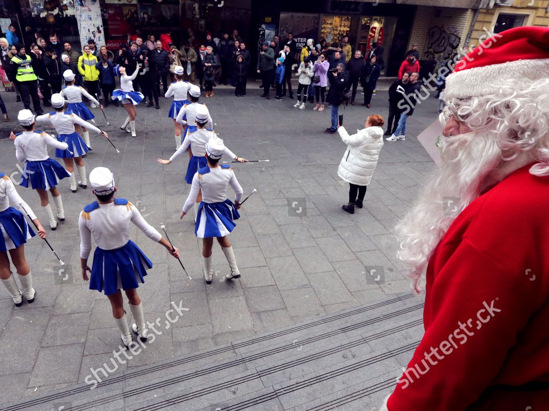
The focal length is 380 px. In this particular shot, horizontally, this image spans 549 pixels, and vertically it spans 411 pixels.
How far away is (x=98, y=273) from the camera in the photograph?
11.5 feet

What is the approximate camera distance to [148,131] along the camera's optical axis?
10.5 m

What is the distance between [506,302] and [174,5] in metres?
17.9

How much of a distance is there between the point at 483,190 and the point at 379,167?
25.1 ft

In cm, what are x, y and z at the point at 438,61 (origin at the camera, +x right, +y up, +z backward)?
(763, 668, -1725)

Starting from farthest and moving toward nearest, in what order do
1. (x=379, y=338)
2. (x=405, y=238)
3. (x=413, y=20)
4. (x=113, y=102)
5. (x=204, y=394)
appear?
1. (x=413, y=20)
2. (x=113, y=102)
3. (x=379, y=338)
4. (x=204, y=394)
5. (x=405, y=238)

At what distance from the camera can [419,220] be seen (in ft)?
5.15

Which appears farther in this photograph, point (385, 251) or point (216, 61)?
point (216, 61)

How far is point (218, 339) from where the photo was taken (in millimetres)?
3901

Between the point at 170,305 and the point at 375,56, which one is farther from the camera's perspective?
the point at 375,56

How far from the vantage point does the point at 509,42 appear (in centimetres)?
126

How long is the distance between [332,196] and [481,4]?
13327 mm

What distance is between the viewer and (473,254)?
1062 mm

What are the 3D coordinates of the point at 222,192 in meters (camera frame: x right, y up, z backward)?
(-0.58, 0.15, -4.31)

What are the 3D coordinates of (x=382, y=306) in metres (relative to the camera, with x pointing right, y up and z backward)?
(1.24, -1.16, -4.27)

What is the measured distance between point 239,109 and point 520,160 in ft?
40.2

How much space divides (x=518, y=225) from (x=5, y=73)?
1631 centimetres

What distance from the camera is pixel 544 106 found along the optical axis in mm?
1080

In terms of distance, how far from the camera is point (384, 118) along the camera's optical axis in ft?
42.6

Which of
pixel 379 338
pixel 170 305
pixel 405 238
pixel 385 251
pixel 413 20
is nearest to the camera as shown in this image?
pixel 405 238

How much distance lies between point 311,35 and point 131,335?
15944mm

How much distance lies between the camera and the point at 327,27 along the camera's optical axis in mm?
16893

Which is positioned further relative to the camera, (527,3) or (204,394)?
(527,3)
